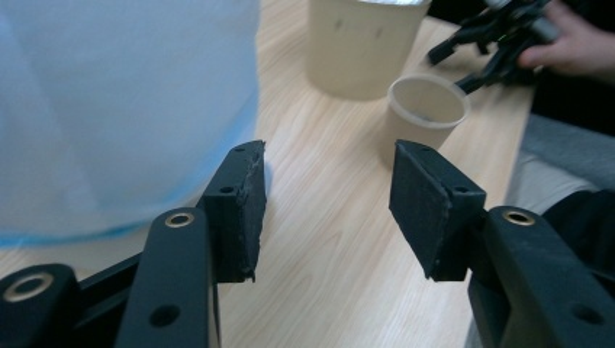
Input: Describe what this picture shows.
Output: A black two-fingered gripper is open above a light wood surface with a small cup, a larger beige container and a large pale bluish-white object on it, while a hand holds a dark device at the upper right.
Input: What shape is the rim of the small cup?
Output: Round
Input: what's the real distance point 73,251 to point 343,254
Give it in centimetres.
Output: 23 centimetres
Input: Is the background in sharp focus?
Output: No, it's rather blurry
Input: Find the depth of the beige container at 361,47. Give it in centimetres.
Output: It's roughly 35 centimetres from the lens.
